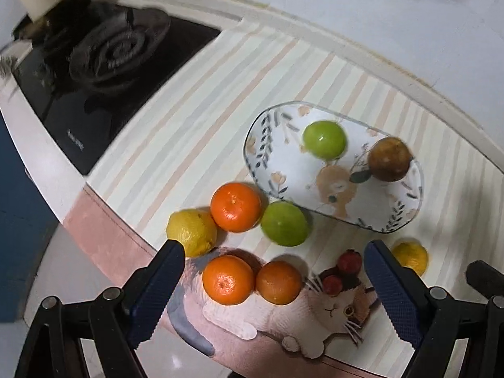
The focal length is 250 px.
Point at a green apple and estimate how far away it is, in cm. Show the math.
Pixel: (325, 139)
Edges: (308, 124), (342, 156)
Span in the image = √((342 - 308)² + (156 - 124)²) = 47 px
Physical span ≈ 6.2 cm
Distance = focal length × physical span / span in the image = 250 × 6.2 / 47 = 33.0 cm
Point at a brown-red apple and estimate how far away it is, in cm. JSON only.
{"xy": [389, 159], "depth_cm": 30.8}
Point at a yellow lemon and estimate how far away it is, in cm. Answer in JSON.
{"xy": [192, 231], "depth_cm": 26.5}
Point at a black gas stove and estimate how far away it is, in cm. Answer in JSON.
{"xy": [110, 60], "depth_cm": 39.9}
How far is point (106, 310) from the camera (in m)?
0.052
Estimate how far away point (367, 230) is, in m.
0.333
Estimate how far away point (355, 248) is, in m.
0.323
